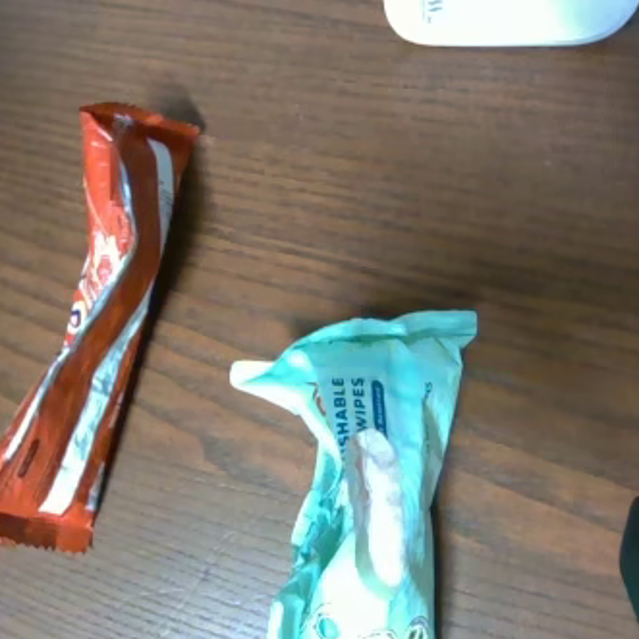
Which is closer, the teal wipes packet or the white barcode scanner, to the gripper fingertips? Tell me briefly.
The teal wipes packet — that one's closer.
